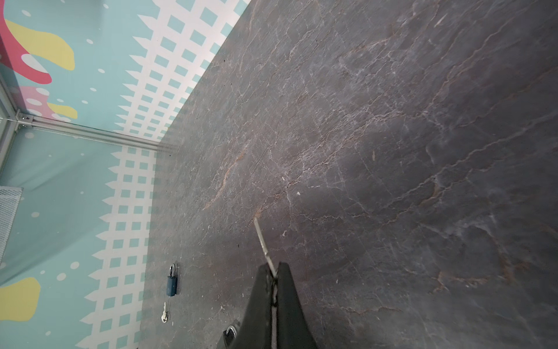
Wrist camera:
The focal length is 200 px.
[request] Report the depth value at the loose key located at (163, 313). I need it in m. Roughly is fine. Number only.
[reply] 0.47
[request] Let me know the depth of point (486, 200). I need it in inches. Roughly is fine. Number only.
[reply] 4
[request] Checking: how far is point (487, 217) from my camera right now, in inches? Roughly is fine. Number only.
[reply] 4
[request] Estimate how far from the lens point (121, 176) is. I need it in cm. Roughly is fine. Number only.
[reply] 81
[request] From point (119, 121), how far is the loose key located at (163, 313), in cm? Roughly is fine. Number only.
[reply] 65
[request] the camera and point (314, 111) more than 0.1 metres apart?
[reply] yes
